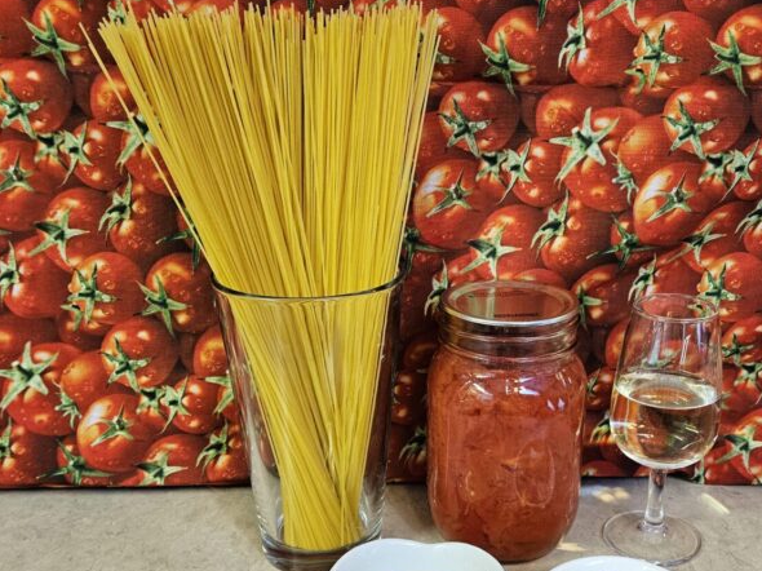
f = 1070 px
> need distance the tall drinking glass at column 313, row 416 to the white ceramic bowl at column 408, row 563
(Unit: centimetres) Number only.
8.3
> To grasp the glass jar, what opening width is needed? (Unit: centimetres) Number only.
7.5
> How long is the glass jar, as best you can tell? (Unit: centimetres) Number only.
13.7
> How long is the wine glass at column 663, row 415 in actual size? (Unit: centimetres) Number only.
13.0
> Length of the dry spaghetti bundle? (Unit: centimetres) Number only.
24.0
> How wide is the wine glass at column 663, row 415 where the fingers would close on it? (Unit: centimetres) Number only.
5.1
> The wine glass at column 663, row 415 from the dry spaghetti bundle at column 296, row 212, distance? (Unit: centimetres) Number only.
19.9
